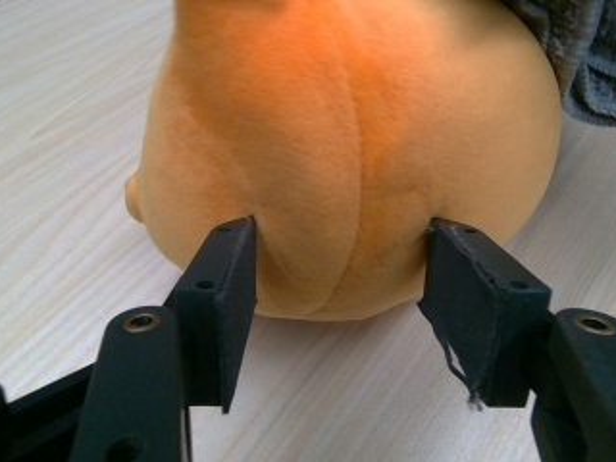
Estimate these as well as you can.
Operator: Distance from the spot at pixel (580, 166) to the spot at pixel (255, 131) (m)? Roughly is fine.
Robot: Estimated: 0.19 metres.
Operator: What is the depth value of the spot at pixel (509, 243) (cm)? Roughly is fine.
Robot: I'd estimate 19 centimetres.
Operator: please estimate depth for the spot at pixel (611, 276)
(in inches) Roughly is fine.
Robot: Depth: 7 inches.
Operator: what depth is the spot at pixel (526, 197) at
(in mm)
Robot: 126 millimetres from the camera.
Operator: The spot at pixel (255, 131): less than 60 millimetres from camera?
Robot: No
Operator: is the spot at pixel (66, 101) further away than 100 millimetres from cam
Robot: Yes
